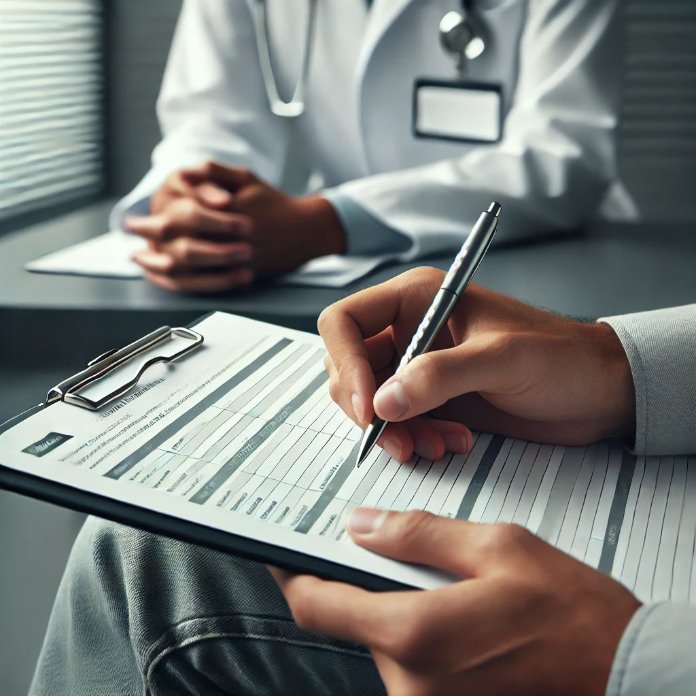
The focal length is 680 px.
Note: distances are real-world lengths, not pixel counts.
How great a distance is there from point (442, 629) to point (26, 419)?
0.77 feet

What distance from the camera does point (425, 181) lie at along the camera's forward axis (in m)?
0.85

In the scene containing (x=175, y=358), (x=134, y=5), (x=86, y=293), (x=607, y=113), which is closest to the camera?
(x=175, y=358)

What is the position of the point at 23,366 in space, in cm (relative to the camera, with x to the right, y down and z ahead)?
(-34, 2, 72)

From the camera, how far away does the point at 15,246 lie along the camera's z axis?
93 centimetres

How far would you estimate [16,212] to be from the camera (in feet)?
3.99

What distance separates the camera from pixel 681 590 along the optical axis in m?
0.28

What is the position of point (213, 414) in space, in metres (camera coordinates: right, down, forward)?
(-0.07, 0.04, 0.38)

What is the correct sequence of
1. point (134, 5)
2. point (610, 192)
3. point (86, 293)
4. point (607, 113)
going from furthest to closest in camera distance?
point (134, 5) > point (610, 192) > point (607, 113) > point (86, 293)

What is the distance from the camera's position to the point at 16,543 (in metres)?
0.90

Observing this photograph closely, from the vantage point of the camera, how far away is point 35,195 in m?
1.26

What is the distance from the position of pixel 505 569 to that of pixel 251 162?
0.88 m

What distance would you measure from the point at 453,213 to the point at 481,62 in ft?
0.89

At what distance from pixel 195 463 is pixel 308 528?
73mm

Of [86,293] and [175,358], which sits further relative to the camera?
[86,293]

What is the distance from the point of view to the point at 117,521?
294mm

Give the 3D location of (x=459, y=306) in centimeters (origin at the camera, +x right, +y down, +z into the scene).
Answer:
(6, -2, 39)

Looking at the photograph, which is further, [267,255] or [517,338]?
[267,255]

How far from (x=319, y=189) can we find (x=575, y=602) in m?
0.98

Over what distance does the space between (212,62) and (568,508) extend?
0.95 m

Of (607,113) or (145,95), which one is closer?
(607,113)

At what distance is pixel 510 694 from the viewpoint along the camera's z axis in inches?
9.9

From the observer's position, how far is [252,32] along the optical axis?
3.52 ft
